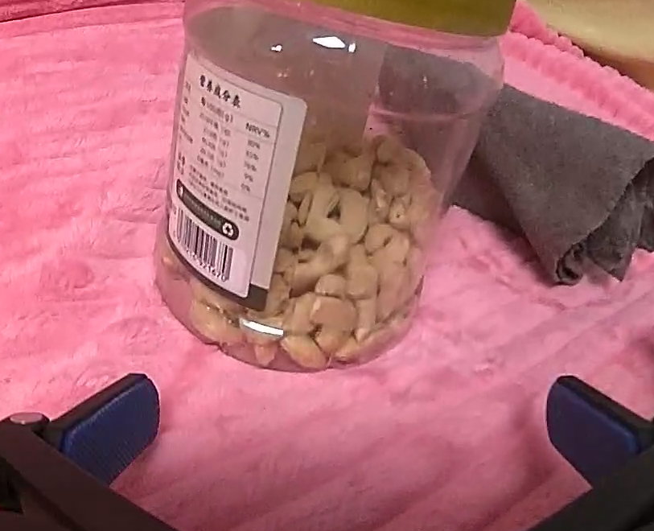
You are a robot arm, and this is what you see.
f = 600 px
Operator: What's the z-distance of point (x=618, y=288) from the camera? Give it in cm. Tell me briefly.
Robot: From where the picture was taken, point (x=618, y=288) is about 30 centimetres away.
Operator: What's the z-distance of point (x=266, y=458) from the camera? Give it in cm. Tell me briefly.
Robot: From where the picture was taken, point (x=266, y=458) is about 19 centimetres away.
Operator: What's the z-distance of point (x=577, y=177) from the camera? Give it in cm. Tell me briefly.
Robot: From where the picture was taken, point (x=577, y=177) is about 26 centimetres away.
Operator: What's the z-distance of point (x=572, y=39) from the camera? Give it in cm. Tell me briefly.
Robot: From where the picture was taken, point (x=572, y=39) is about 64 centimetres away.
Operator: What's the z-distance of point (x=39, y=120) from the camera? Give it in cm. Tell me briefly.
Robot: From where the picture was taken, point (x=39, y=120) is about 32 centimetres away.
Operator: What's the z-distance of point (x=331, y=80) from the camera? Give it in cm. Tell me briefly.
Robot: From where the picture was taken, point (x=331, y=80) is about 16 centimetres away.
